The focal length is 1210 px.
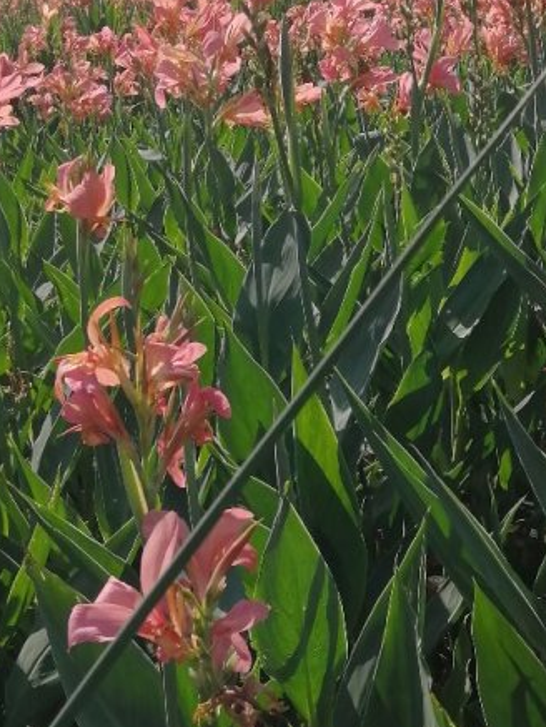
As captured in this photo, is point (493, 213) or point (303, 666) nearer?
point (303, 666)

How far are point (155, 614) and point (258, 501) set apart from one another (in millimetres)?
527

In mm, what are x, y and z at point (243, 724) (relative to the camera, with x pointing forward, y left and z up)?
(775, 17, -222)

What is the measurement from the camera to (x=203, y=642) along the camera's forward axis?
2.65 feet

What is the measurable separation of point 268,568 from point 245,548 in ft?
1.05

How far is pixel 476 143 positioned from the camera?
271cm

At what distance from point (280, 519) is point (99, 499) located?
55cm

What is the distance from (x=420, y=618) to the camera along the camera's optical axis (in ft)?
3.86

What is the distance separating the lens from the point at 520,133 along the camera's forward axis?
2.82 m

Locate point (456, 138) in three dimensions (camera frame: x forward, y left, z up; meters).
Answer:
(2.33, -0.36, 0.44)

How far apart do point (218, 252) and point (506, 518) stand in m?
0.83

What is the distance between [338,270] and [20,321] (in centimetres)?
64

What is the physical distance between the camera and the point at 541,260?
2.05 metres

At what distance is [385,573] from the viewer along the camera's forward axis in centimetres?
154

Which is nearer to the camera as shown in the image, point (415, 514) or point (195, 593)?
point (195, 593)

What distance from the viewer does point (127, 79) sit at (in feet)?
12.4

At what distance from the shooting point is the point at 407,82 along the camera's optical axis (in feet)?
9.18

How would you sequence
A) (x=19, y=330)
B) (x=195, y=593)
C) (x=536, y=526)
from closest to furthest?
(x=195, y=593), (x=536, y=526), (x=19, y=330)

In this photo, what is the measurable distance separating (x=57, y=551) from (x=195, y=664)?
28.0 inches

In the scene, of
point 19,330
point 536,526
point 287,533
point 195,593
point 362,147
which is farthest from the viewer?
point 362,147

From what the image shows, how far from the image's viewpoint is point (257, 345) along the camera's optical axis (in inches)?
73.1

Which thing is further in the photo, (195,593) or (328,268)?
(328,268)

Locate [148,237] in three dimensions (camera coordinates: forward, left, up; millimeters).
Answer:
(2411, 244, 252)
